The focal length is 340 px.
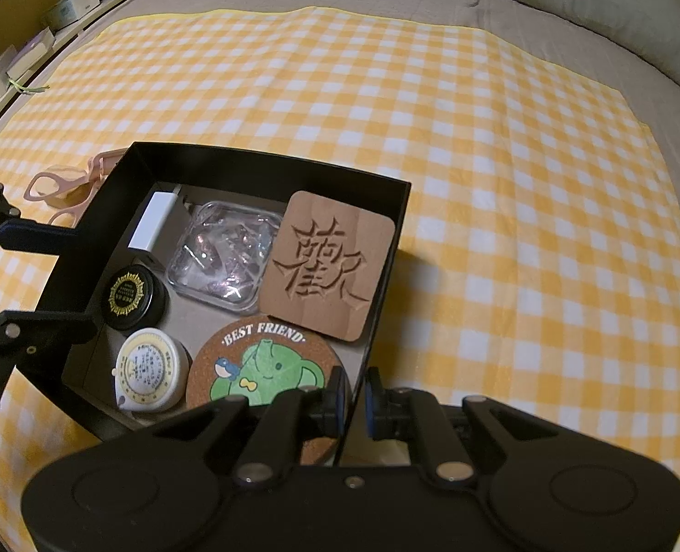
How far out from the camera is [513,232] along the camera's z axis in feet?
0.771

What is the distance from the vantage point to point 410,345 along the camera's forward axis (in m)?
0.201

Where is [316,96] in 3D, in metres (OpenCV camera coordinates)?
(-0.025, -0.181, 0.309)

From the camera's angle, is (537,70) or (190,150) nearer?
(190,150)

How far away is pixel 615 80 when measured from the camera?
14.55 inches

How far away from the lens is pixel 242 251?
224 mm

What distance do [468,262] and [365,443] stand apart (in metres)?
0.137

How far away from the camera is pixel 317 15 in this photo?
387 mm

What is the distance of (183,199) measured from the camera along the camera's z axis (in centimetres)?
23.5

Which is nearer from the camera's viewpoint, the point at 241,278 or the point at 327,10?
the point at 241,278

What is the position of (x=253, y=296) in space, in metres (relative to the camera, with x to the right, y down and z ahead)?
(-0.054, 0.012, 0.209)

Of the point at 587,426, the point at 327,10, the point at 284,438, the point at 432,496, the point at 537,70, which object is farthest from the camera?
the point at 327,10

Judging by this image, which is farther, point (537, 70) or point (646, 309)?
point (537, 70)

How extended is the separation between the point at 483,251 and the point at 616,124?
33.6cm

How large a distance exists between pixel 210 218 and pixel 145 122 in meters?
0.202

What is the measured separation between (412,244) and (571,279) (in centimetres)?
13.0

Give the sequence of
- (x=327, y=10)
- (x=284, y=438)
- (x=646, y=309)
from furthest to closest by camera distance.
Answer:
(x=327, y=10) > (x=646, y=309) > (x=284, y=438)

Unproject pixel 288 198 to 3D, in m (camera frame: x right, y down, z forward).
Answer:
(-0.033, -0.050, 0.214)

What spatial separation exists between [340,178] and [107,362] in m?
0.202

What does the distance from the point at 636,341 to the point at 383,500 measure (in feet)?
0.888

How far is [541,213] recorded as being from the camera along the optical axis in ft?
0.802

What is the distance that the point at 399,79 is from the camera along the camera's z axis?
0.319m

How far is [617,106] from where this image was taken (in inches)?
12.86
